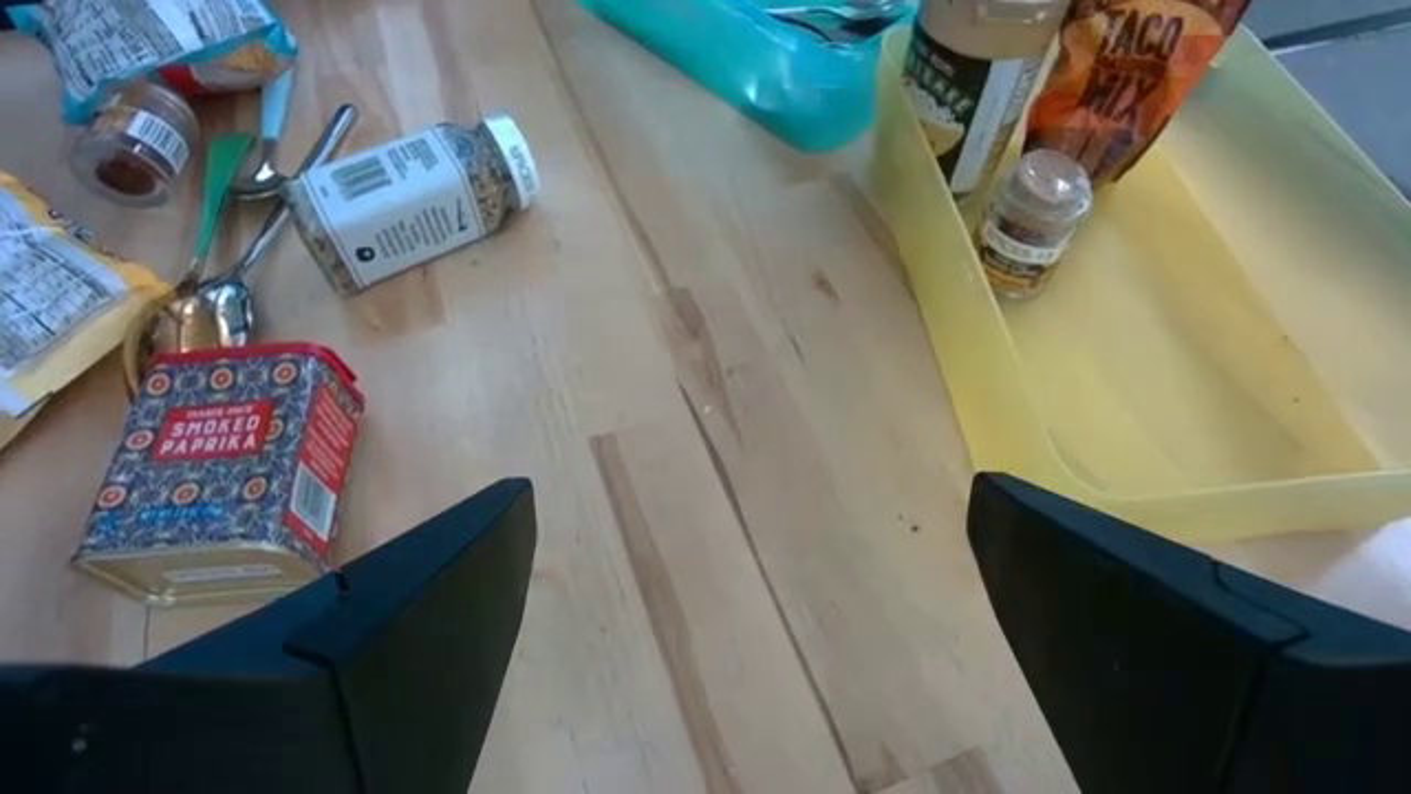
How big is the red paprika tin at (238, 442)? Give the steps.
Actual size ≈ 9.4 cm
Edge pixels: (186, 599), (272, 342)
Size in the image = √((272 − 186)² + (599 − 342)²) = 271 px
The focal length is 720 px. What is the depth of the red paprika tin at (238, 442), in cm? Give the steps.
Distance from the camera = focal length × actual size / size in the image = 720 × 9.4 / 271 = 25.0 cm
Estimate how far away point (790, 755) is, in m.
0.230
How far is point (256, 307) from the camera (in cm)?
32.9
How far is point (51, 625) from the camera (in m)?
0.249
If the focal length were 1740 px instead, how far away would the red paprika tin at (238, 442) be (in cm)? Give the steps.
Distance from the camera = focal length × actual size / size in the image = 1740 × 9.4 / 271 = 60.4 cm
